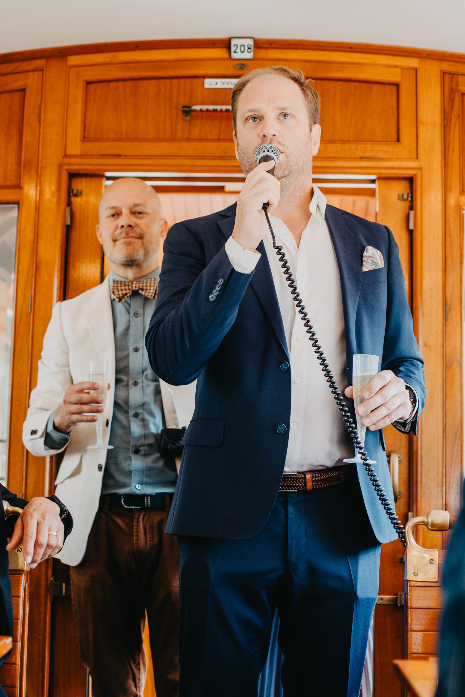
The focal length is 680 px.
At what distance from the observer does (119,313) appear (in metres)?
2.65

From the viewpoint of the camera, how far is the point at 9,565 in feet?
5.45

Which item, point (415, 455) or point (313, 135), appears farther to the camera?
point (415, 455)

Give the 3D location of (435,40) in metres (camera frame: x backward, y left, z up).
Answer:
(-2.97, -0.89, 1.35)

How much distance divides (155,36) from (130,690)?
266cm

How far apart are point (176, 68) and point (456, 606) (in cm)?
291

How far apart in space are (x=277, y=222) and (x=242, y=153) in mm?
190

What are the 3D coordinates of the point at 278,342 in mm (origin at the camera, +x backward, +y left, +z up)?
(-1528, -103, 13)

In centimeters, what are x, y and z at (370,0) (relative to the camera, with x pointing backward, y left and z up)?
(-267, -54, 137)

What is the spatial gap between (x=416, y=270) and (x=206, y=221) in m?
1.55

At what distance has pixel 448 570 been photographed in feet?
1.93

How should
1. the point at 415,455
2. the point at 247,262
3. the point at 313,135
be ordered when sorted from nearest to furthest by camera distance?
the point at 247,262 → the point at 313,135 → the point at 415,455

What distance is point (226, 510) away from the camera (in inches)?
57.2

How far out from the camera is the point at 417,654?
159 centimetres

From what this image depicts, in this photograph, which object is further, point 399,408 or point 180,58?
point 180,58

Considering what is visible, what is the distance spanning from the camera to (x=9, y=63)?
3120 millimetres

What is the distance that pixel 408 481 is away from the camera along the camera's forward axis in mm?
2938

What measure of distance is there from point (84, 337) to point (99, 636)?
109 cm

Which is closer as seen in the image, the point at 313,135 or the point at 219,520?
the point at 219,520

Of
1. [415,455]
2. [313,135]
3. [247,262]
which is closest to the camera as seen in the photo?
[247,262]

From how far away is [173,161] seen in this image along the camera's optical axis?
9.86ft

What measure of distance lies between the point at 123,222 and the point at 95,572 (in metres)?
1.35

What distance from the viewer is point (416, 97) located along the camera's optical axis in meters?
3.06
